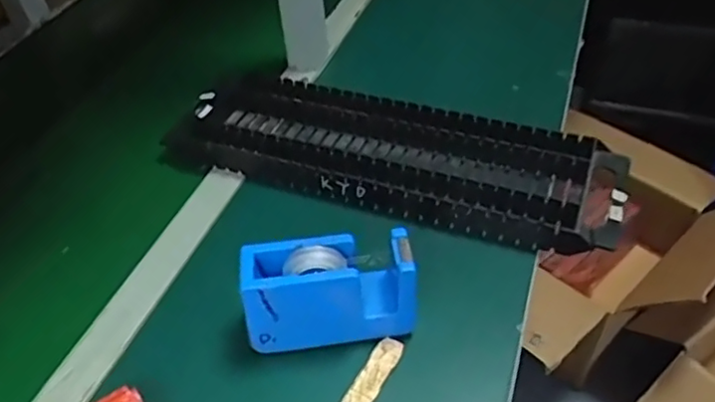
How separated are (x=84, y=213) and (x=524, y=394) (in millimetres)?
902

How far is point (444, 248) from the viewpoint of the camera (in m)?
0.57

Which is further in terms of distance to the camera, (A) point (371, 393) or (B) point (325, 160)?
(B) point (325, 160)

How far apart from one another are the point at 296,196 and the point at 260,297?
0.19 metres

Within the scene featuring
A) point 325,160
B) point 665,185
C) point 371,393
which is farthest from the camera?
point 665,185

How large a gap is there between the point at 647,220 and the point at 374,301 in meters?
1.06

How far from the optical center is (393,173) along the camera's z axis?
63.0cm

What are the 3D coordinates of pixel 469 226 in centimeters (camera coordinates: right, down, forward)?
(10.4, 2.3, 58.9)

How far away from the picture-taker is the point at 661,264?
4.244 ft

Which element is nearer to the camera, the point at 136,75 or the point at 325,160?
the point at 325,160

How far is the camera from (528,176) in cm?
64.9

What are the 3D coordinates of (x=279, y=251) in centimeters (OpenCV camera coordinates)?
(-5.9, 3.8, 47.9)

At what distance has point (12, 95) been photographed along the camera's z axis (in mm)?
1053

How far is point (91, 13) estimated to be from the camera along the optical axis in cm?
103.3

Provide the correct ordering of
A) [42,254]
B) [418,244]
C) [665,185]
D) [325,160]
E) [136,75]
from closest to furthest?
[418,244] < [325,160] < [42,254] < [136,75] < [665,185]

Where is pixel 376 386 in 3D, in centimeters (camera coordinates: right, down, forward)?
(1.5, 13.9, 47.8)

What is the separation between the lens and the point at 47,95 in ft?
3.49

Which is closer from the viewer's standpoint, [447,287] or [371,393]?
[371,393]

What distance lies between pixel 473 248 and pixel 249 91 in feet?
1.05

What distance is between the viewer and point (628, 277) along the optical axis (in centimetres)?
143.7

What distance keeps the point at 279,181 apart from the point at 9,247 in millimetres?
339

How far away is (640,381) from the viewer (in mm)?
1226

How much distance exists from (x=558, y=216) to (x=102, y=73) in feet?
2.63
